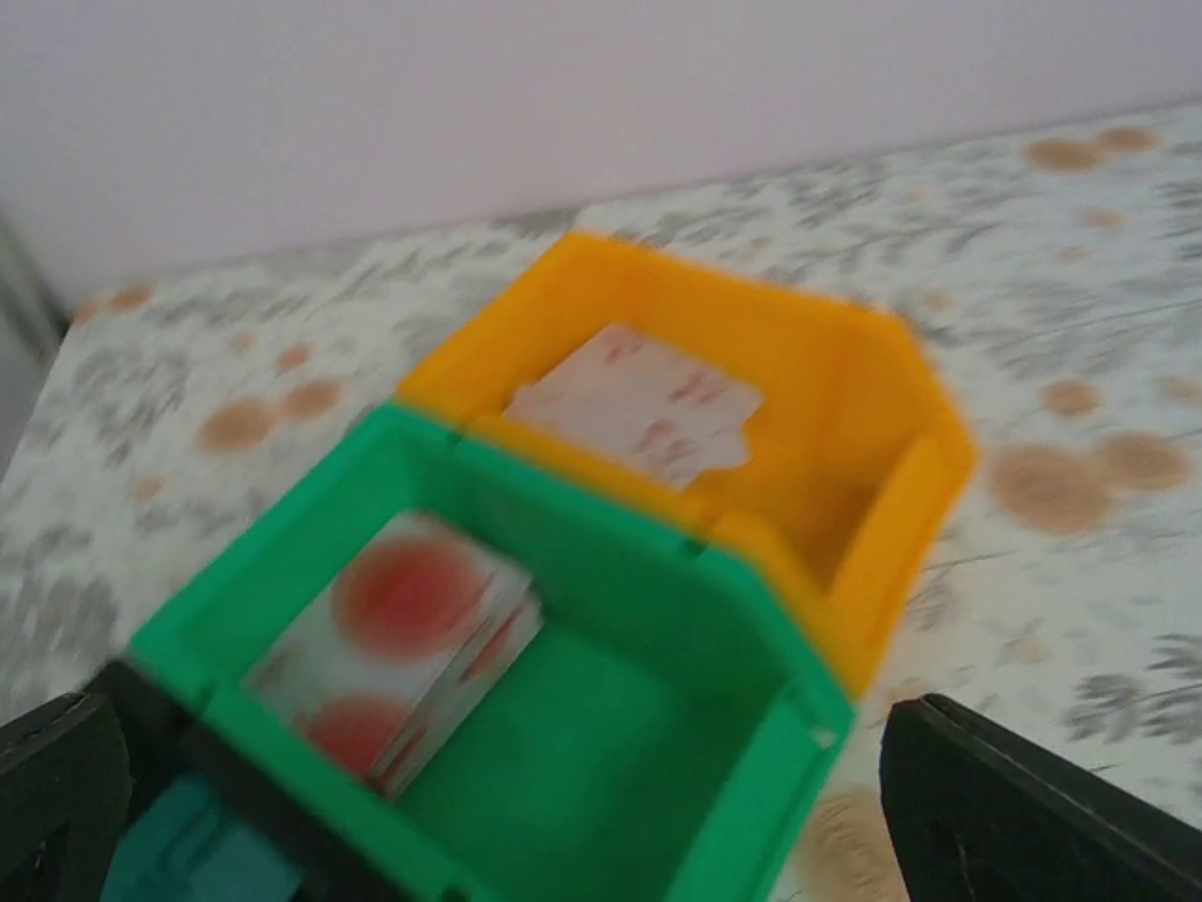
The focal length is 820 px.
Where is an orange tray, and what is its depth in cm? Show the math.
Location: (832, 508)
Opposite edges: (520, 276), (931, 544)
Span in the image = sqrt((931 - 520)^2 + (544 - 276)^2) = 491 px
Actual span ≈ 18.2 cm
Depth = focal length * actual span / span in the image = 820 * 18.2 / 491 = 30.4 cm
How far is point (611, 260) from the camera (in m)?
0.34
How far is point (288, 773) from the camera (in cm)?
20.3
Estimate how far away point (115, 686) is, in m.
0.23
